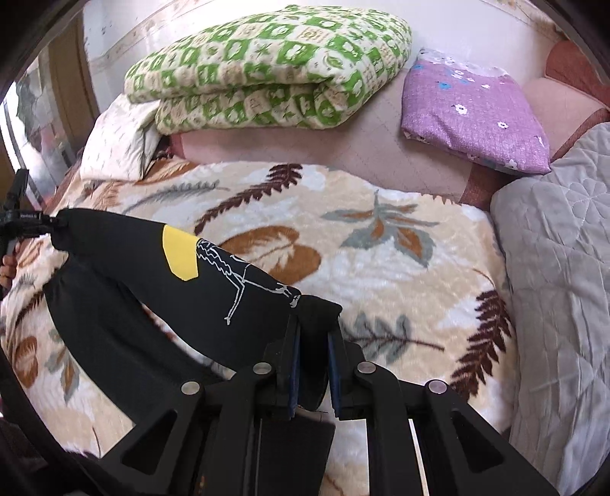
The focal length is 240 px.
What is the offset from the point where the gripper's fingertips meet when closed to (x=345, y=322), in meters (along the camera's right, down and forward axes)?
(0.034, 0.025, 0.099)

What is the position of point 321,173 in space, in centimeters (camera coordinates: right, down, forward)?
(1.9, -15.7, 39.4)

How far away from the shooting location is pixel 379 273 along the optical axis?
266 millimetres

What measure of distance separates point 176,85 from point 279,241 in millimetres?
327

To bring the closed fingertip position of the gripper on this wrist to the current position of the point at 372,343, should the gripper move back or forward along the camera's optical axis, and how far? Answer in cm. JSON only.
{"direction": "forward", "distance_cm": 8.3}

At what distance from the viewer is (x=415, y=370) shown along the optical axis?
191 mm

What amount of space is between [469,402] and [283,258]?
0.886 feet

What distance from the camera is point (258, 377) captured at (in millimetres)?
70

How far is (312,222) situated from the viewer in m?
0.327

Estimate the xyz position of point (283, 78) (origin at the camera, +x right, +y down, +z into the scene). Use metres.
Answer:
(-0.035, -0.234, 0.230)

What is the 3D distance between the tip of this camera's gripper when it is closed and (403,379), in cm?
12.6

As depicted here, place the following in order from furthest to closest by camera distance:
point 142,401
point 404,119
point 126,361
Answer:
point 404,119 > point 126,361 > point 142,401

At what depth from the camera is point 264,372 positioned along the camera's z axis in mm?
73

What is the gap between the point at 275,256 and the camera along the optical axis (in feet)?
0.944

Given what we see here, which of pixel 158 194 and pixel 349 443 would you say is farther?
pixel 158 194

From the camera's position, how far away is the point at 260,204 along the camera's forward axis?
1.175 ft

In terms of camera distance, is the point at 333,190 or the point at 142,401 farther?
the point at 333,190

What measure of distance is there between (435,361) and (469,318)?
0.070 m

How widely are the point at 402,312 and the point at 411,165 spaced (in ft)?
0.836

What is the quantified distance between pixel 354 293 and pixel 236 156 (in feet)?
1.253

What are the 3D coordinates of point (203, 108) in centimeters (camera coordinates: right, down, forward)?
(-19.7, -27.9, 32.7)

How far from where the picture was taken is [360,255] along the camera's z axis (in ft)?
0.934

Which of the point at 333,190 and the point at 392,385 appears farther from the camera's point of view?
the point at 333,190

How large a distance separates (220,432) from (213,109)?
44.6cm

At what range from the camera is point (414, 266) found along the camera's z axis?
10.61 inches

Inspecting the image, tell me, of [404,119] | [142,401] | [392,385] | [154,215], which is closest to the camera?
[392,385]

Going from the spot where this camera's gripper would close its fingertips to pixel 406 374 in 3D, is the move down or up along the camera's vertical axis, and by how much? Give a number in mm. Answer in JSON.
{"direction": "down", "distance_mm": 70}
